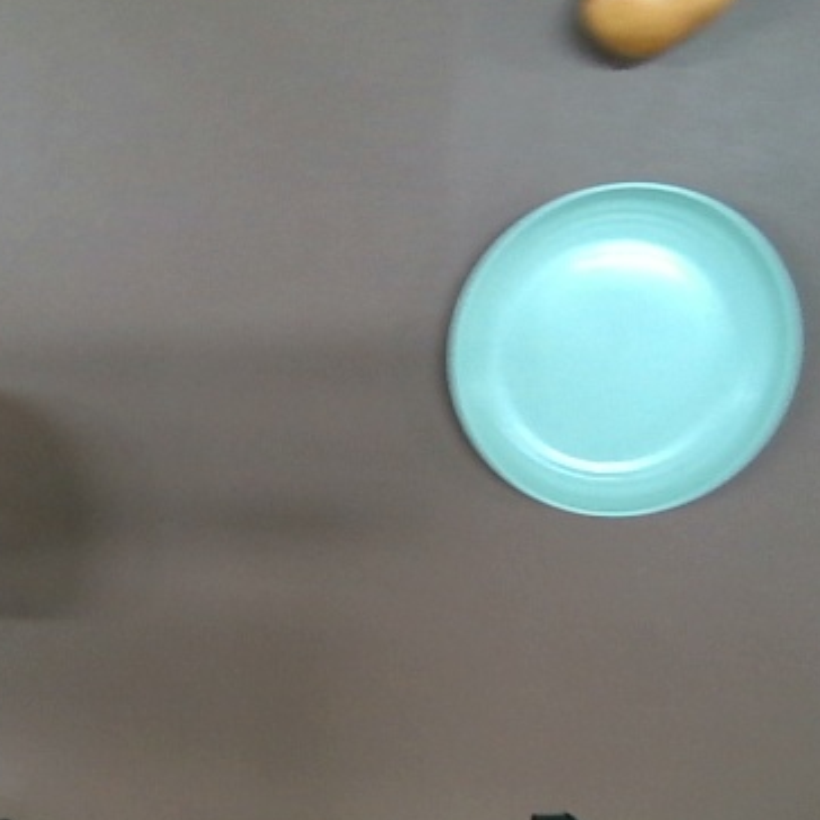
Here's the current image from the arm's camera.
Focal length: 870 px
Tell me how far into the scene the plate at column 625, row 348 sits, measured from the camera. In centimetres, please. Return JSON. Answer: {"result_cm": 52.6}
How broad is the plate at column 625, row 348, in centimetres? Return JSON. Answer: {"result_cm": 20.2}
